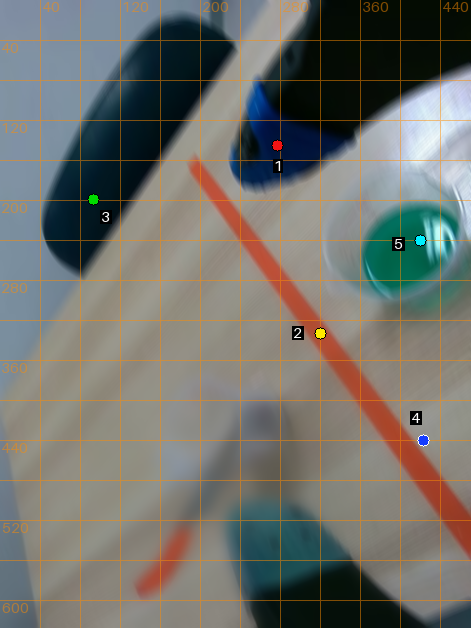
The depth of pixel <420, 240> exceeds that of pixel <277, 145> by 20.1 centimeters.
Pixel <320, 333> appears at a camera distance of 36.9 centimeters.
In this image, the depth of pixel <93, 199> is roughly 61.9 centimeters.
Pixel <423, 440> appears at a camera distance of 30.0 centimeters.
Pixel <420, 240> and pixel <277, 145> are 24.3 centimeters apart.
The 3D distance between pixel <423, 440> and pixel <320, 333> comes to 12.5 centimeters.
